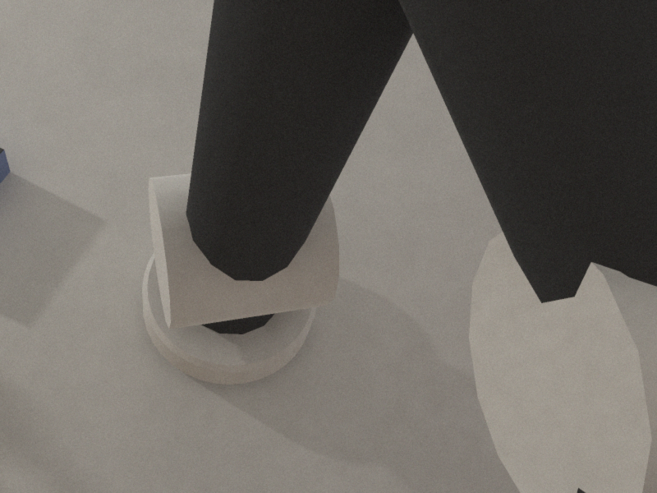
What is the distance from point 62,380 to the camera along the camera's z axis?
600 millimetres

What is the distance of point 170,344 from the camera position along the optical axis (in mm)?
595

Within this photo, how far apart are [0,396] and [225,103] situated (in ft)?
1.17

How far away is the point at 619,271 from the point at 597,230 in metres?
0.01

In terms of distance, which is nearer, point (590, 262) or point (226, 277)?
point (590, 262)

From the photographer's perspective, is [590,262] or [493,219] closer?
[590,262]

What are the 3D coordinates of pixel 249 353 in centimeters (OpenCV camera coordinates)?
(-6.0, 8.2, 60.1)

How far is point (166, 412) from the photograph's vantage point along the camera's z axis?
60.3cm

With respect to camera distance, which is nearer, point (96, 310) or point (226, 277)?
point (226, 277)

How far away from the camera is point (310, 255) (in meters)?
0.53

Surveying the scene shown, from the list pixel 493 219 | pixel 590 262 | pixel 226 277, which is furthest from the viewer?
pixel 493 219

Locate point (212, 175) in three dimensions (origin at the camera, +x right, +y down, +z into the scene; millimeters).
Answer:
(-60, -37, 410)

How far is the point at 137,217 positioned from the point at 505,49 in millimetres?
521

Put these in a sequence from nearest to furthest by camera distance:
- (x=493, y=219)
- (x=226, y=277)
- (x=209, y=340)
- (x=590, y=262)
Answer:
1. (x=590, y=262)
2. (x=226, y=277)
3. (x=209, y=340)
4. (x=493, y=219)

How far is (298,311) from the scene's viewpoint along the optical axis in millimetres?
627

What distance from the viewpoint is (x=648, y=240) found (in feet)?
0.72

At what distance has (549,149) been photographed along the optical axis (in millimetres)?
214

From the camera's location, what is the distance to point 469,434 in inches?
25.19

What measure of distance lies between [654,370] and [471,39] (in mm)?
102

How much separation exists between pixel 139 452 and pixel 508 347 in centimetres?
38.3

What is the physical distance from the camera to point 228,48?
31.3 centimetres

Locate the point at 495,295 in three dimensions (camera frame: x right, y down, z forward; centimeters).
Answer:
(6.1, 1.8, 28.7)

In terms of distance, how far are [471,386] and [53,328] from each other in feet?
1.12
